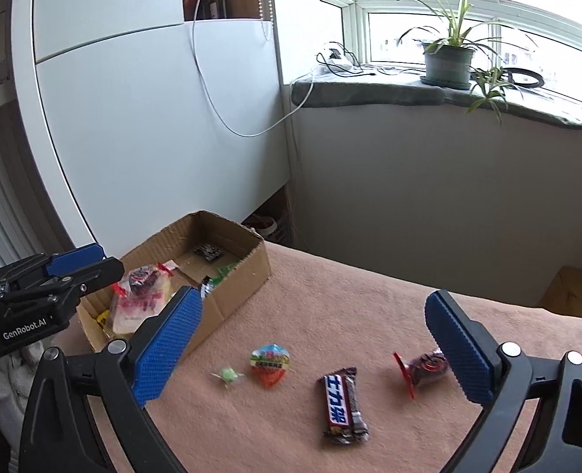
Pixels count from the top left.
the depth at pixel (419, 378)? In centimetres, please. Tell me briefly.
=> The camera sees pixel (419, 378) at a depth of 21.4 cm.
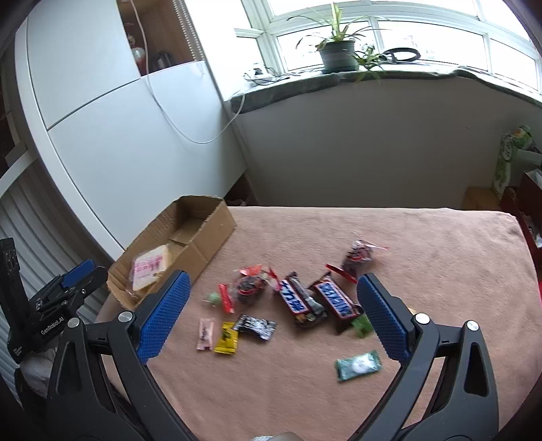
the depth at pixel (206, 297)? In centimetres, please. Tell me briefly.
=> The camera sees pixel (206, 297) at a depth of 30.2 cm.
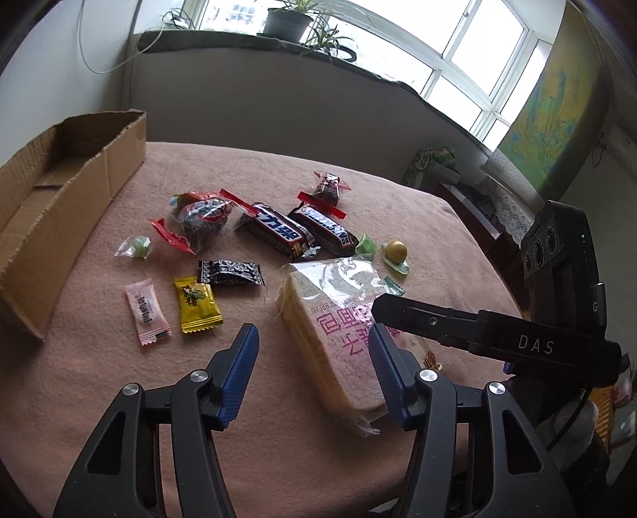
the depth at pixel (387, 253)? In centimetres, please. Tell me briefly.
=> The camera sees pixel (387, 253) at a depth of 26.5 cm.
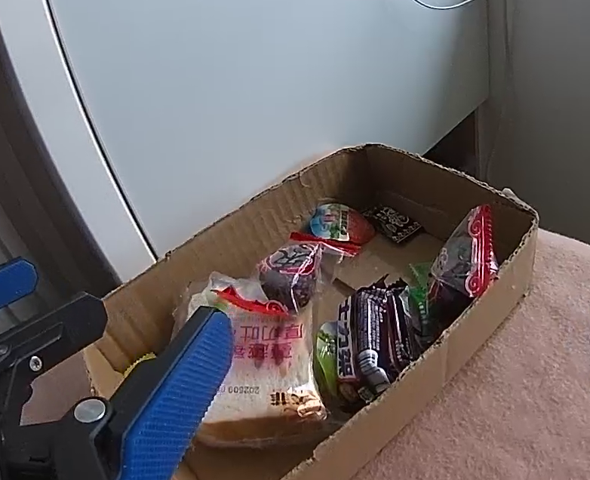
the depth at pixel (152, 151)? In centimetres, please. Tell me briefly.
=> The camera sees pixel (152, 151) at a depth of 37.2 cm.
